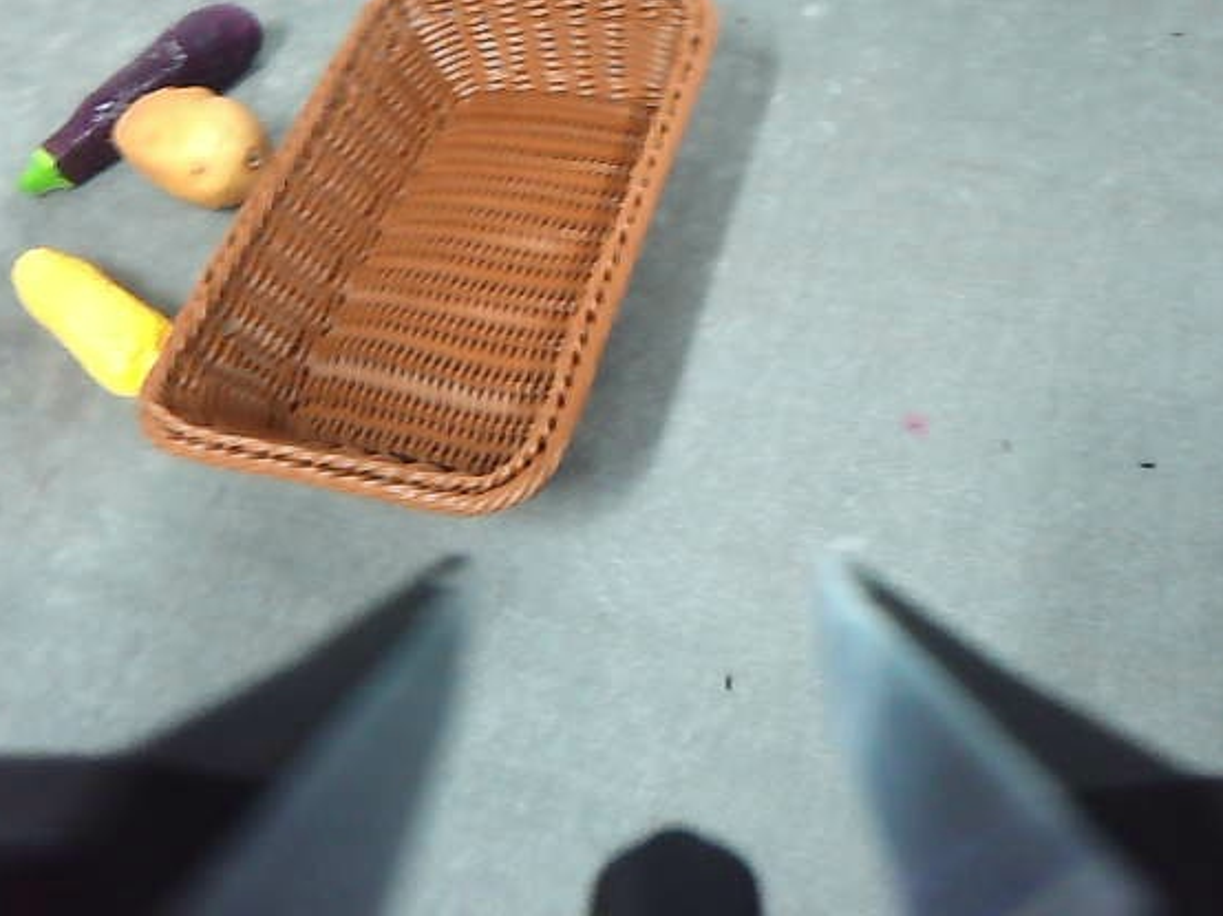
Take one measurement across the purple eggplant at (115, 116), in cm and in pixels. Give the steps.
Actual size ≈ 16.2 cm
Edges: (20, 185), (253, 18)
Apparent size = √((253 − 20)² + (185 − 18)²) = 287 px
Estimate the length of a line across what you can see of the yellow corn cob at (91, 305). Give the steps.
Actual size ≈ 3.7 cm
Edges: (64, 344), (109, 281)
Apparent size = √((109 − 64)² + (344 − 281)²) = 77 px
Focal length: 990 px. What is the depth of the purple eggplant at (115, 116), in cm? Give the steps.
Depth = focal length × actual size ÷ apparent size = 990 × 16.2 ÷ 287 = 55.9 cm
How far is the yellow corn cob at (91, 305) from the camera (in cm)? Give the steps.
Depth = focal length × actual size ÷ apparent size = 990 × 3.7 ÷ 77 = 47.6 cm
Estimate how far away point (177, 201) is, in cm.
56.0
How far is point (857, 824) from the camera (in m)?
0.35
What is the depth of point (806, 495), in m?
0.41
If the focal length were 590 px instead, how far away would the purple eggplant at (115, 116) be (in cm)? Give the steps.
Depth = focal length × actual size ÷ apparent size = 590 × 16.2 ÷ 287 = 33.3 cm
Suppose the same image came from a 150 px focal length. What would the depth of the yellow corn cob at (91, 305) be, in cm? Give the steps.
Depth = focal length × actual size ÷ apparent size = 150 × 3.7 ÷ 77 = 7.2 cm
